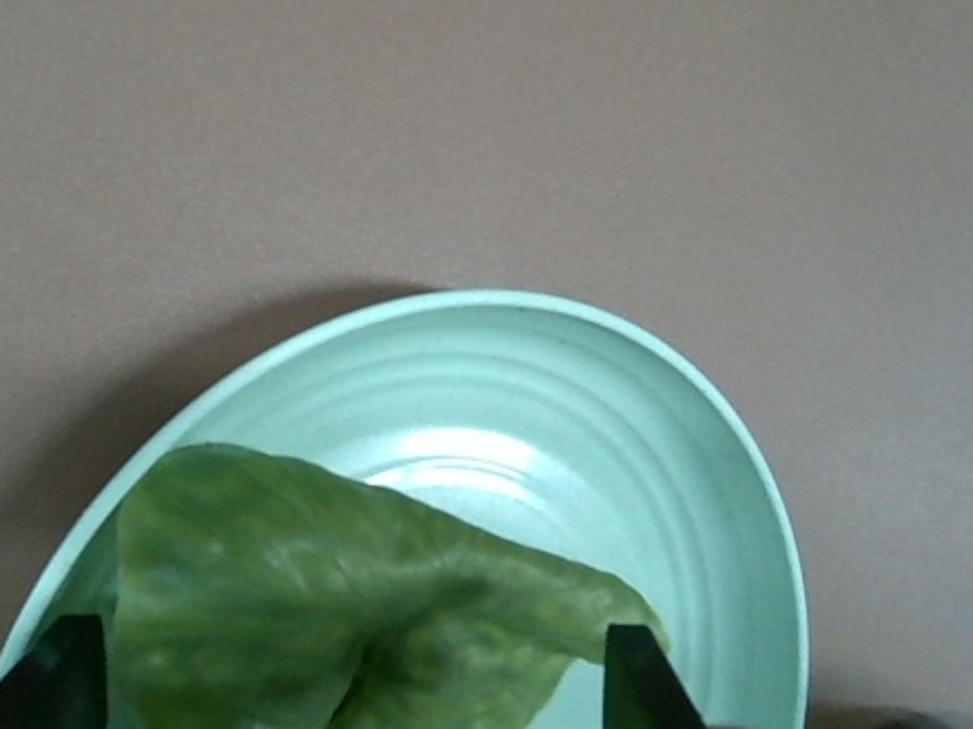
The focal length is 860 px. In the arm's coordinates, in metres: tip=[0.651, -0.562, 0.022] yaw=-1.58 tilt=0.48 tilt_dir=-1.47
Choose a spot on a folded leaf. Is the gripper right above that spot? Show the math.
Folded leaf: pixel (338, 654)
Spot straight below the gripper: (356, 664)
Offset right in the image ≈ -0.008 m
Offset up in the image ≈ 0.008 m
Image right, in the arm's axes = (cos(yaw), sin(yaw)) = (cos(-1.58), sin(-1.58)) = (-0.009, -1.000)
Image up, in the arm's axes = (-sin(yaw), cos(yaw)) = (1.000, -0.009)
Move = offset right * image right + offset up * image up = -0.008 * (-0.009, -1.000) + 0.008 * (1.000, -0.009) = (0.008, 0.008) m
New position = tip + move = (0.651, -0.562) + (0.008, 0.008) = (0.659, -0.554) m
Length of the move = sqrt(0.008^2 + 0.008^2) = 0.011 m
Lined up (within 0.02 m)? 0.011 < 0.02, so yes
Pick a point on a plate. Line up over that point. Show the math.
Plate: pixel (692, 442)
Spot straight below the gripper: (356, 664)
Offset right in the image ≈ 0.096 m
Offset up in the image ≈ 0.034 m
Image right, in the arm's axes = (cos(yaw), sin(yaw)) = (cos(-1.58), sin(-1.58)) = (-0.009, -1.000)
Image up, in the arm's axes = (-sin(yaw), cos(yaw)) = (1.000, -0.009)
Move = offset right * image right + offset up * image up = 0.096 * (-0.009, -1.000) + 0.034 * (1.000, -0.009) = (0.033, -0.096) m
New position = tip + move = (0.651, -0.562) + (0.033, -0.096) = (0.684, -0.658) m
Length of the move = sqrt(0.033^2 + (-0.096)^2) = 0.102 m
Lined up before moving (within 0.02 m)? 0.102 >= 0.02, so no
